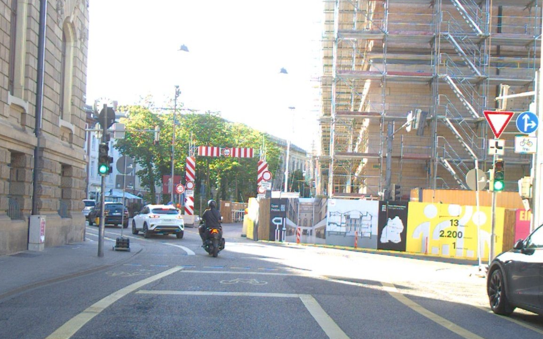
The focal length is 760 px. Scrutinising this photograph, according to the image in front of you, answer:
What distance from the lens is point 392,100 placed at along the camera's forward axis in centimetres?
4113

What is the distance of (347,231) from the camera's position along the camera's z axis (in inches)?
1283

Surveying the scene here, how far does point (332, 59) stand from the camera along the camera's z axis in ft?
150

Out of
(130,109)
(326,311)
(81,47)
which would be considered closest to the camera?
(326,311)

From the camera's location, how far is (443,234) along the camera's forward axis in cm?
3053

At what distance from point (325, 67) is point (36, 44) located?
90.8 feet

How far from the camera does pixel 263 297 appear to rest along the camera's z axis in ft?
43.3

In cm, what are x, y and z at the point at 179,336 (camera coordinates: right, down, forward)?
(-111, 192, 903)

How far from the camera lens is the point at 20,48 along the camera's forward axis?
21.9 metres

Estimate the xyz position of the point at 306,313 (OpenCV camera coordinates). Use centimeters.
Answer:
(52, 208, 1139)

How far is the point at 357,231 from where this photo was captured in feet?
106

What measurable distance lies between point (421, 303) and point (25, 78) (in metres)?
13.9

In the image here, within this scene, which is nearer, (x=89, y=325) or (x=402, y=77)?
(x=89, y=325)

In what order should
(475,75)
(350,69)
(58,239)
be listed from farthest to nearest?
(350,69)
(475,75)
(58,239)

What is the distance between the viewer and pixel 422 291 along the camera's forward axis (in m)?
15.7

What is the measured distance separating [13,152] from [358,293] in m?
10.8

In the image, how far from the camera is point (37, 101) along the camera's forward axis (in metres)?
23.0

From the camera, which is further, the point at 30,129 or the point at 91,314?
the point at 30,129

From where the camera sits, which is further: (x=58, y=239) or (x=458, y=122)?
(x=458, y=122)

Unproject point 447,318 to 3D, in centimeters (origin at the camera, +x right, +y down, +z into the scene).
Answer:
(270, 218, 1158)

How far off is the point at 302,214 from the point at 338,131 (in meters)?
12.1

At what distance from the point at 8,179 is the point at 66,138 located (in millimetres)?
7171

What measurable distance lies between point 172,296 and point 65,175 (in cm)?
1544
